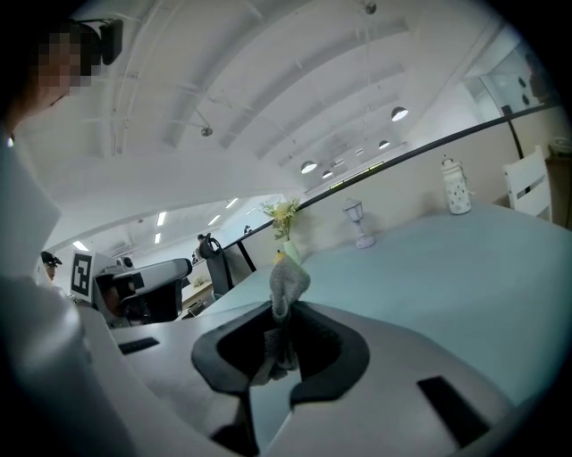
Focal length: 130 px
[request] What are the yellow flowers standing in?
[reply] A pale green vase
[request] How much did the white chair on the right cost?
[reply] I can't tell the chair's price from a photo.
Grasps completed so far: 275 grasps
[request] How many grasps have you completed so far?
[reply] 275 grasps
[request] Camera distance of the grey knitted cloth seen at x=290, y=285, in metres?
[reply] 0.10 metres
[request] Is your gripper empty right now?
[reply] No, your gripper is holding something grey and soft-looking.
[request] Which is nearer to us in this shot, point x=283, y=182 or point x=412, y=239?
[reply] point x=412, y=239
